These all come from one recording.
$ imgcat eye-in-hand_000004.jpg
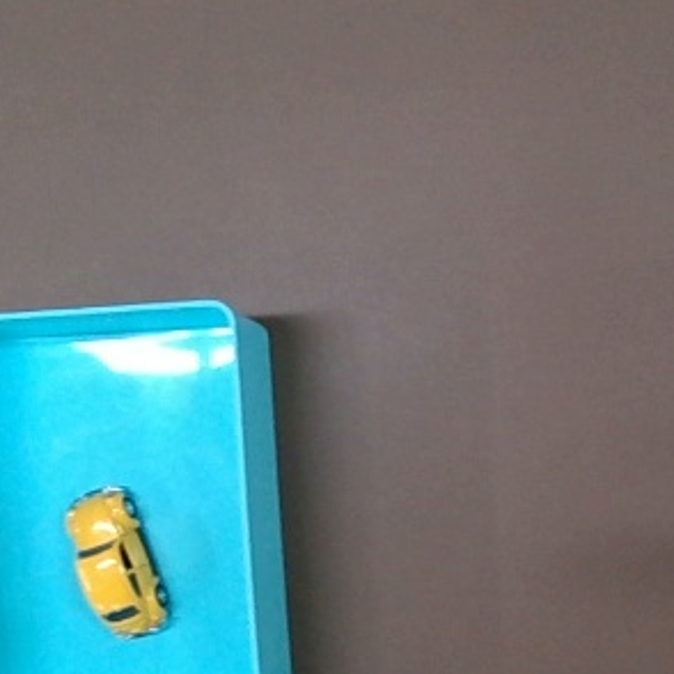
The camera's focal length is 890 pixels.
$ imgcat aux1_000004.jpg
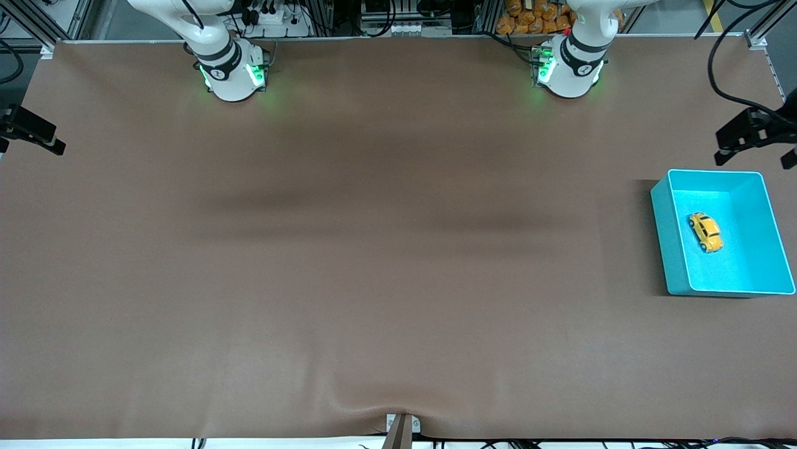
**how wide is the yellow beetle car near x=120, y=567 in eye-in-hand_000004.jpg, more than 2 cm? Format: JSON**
{"value": true}

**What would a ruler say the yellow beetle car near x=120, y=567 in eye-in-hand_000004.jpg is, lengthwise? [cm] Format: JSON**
{"value_cm": 10.9}

